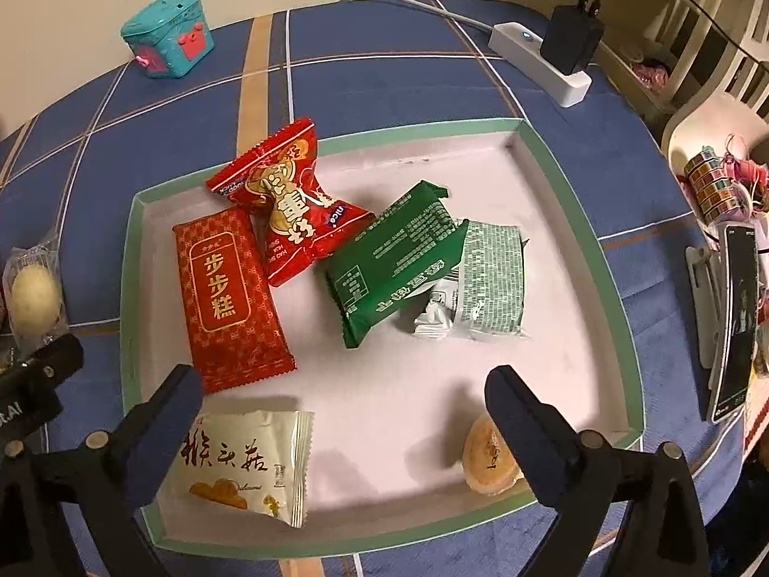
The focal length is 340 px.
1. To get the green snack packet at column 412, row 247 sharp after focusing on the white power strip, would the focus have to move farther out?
no
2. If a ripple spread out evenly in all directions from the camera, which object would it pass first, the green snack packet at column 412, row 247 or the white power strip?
the green snack packet
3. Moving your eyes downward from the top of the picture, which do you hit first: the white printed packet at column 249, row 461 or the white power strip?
the white power strip
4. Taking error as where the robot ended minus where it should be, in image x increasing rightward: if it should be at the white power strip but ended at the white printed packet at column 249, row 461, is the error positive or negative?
negative
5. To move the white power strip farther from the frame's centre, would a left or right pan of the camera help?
left
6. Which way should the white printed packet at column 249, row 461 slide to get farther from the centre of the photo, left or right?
left
